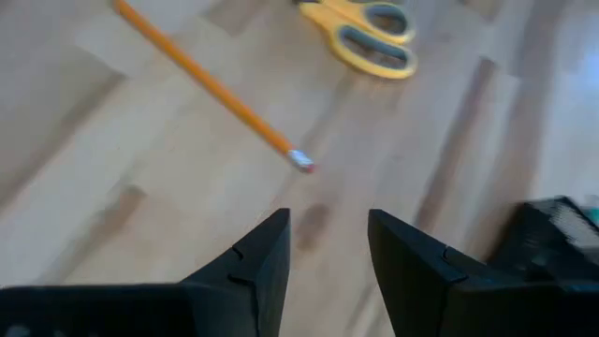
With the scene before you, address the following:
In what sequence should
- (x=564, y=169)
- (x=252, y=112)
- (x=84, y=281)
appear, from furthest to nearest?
(x=564, y=169), (x=252, y=112), (x=84, y=281)

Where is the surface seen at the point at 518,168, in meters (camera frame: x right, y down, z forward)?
(0.181, 0.000, 0.256)

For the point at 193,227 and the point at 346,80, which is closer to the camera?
the point at 193,227

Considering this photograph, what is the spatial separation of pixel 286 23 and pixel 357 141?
0.358ft

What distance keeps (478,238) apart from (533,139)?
0.113 metres

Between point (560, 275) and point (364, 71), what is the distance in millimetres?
211

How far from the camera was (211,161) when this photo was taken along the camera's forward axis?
0.646 ft

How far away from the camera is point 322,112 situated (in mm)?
226

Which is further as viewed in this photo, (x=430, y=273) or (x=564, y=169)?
(x=564, y=169)

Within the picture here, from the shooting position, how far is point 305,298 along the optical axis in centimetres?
19.0

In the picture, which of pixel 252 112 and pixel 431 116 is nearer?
pixel 252 112

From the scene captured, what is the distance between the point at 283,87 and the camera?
0.223m

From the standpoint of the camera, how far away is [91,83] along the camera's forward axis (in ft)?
0.628

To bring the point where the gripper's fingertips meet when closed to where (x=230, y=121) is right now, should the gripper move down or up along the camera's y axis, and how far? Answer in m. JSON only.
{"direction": "up", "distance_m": 0.051}

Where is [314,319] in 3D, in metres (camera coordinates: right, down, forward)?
(0.006, 0.093, 0.188)

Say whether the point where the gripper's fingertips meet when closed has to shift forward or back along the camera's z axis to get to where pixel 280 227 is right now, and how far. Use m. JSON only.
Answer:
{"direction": "back", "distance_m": 0.024}

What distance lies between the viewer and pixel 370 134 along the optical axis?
9.08 inches

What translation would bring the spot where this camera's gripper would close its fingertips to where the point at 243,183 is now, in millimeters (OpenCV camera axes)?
(-51, -9, 89)

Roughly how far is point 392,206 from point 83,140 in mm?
206

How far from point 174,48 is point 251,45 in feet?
0.176

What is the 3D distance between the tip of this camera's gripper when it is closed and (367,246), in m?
0.109

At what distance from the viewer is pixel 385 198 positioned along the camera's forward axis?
22.0cm

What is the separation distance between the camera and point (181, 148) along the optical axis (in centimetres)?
19.5

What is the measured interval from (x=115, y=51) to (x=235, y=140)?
0.100 meters

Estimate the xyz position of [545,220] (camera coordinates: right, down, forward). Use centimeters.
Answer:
(18.3, 3.9, 23.0)

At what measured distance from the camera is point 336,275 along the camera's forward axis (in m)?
0.198

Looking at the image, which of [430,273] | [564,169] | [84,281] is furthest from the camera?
[564,169]
